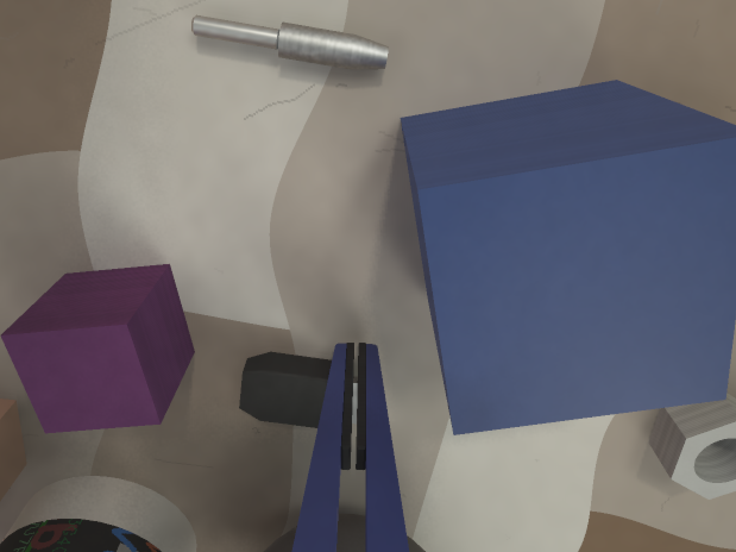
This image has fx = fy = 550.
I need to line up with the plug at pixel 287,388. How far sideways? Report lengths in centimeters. 1.8 cm to the left
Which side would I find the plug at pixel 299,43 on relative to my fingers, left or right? left
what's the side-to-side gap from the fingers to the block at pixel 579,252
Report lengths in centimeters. 3.5 cm to the right
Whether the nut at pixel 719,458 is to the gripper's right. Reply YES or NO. YES
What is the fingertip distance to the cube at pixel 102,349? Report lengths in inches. 2.4 in
